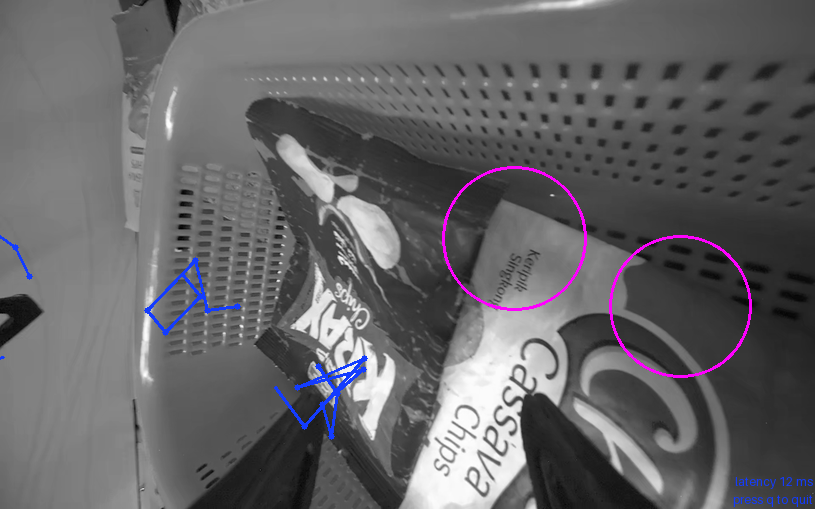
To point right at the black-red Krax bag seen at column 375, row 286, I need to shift twenty-one millimetres left and ten millimetres up.
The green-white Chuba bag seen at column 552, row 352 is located sixty-eight millimetres from the end effector's fingertips.
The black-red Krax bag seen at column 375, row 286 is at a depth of one hundred forty millimetres.
